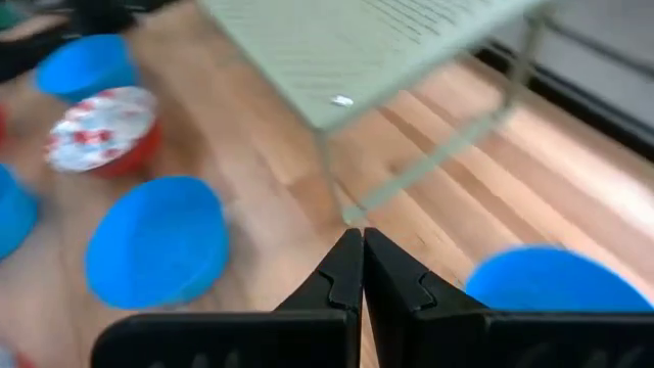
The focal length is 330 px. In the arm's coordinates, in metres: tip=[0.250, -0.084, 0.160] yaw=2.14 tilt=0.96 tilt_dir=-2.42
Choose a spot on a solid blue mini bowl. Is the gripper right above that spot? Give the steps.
Solid blue mini bowl: at (157, 254)
Spot straight below the gripper: (393, 331)
Offset right in the picture: about -0.212 m
Offset up in the picture: about 0.069 m
Picture right, in the arm's axes = (cos(yaw), sin(yaw)) = (cos(2.14), sin(2.14)) = (-0.539, 0.842)
Picture up, in the arm's axes = (-sin(yaw), cos(yaw)) = (-0.842, -0.539)
Move = offset right * picture right + offset up * picture up = -0.212 * (-0.539, 0.842) + 0.069 * (-0.842, -0.539) = (0.056, -0.216) m
New position = tip + move = (0.250, -0.084) + (0.056, -0.216) = (0.306, -0.300) m
Length of the move = sqrt(0.056^2 + (-0.216)^2) = 0.223 m
Lined up (within 0.02 m)? 0.223 >= 0.02, so no
